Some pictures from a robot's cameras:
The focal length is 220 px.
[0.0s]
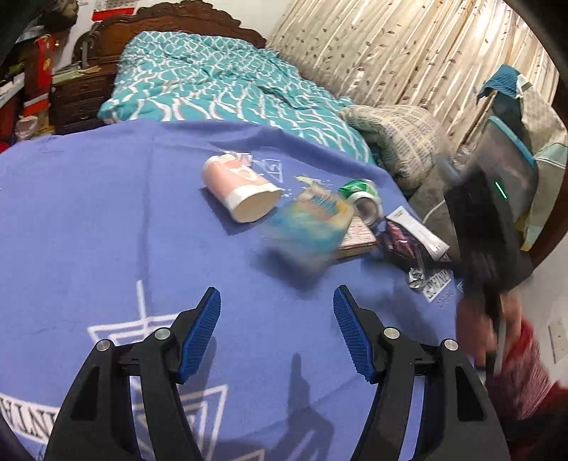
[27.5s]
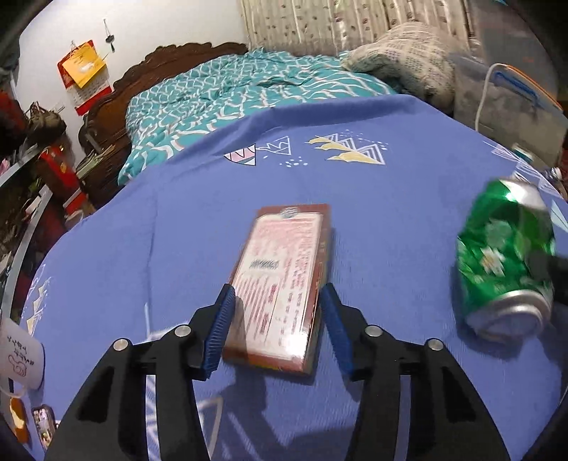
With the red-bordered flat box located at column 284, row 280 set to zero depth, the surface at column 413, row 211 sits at 0.052 m.
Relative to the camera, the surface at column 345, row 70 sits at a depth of 0.669 m.
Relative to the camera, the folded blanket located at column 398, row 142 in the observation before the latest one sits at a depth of 0.650 m.
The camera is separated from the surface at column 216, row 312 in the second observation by 0.092 m.
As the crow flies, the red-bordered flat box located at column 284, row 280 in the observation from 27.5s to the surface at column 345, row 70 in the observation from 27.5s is 0.943 m.
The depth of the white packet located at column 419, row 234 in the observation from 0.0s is 0.312 m.
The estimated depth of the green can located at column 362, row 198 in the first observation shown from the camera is 0.323 m.
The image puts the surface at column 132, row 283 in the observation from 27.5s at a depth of 0.186 m.
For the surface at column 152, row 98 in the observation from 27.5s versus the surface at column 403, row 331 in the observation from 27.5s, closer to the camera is the surface at column 403, row 331 in the observation from 27.5s.
